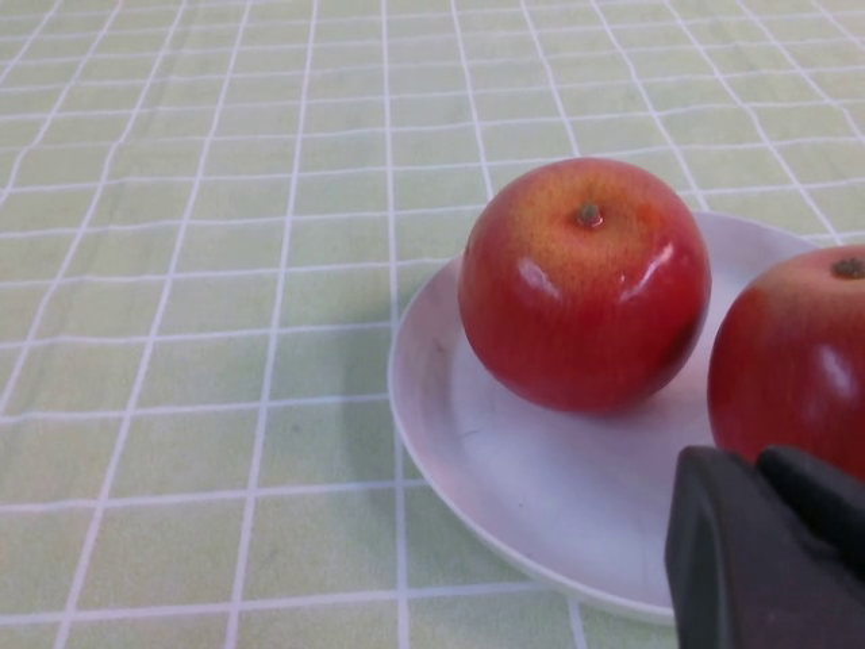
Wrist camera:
How broad is the apple at <584, 283> in centimetres? Answer in JSON.
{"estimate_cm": 7.6}
What distance separates the white plate at <565, 494> from the apple at <584, 283> in centimetres? Answer in JSON.
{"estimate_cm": 7.0}
